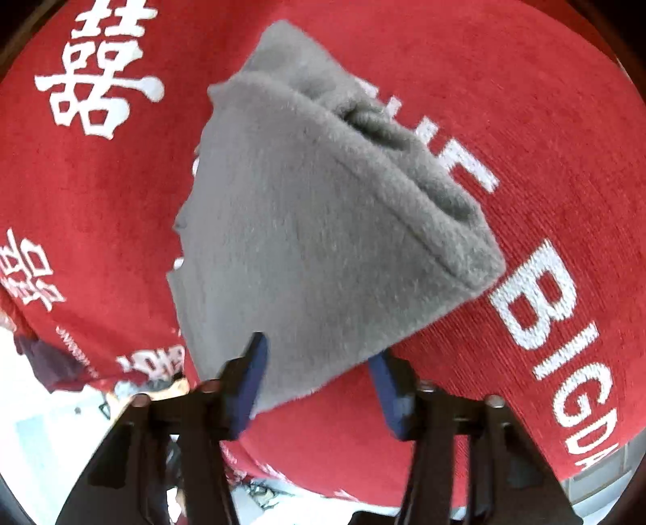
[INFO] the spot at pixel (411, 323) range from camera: 9.0 centimetres
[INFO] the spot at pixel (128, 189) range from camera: 25.0 centimetres
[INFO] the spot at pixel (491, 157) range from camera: 6.9 centimetres
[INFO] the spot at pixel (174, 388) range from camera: 81.7 centimetres
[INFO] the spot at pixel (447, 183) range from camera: 7.9 centimetres
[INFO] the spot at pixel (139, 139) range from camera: 20.8 centimetres
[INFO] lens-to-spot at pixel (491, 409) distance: 5.8 centimetres
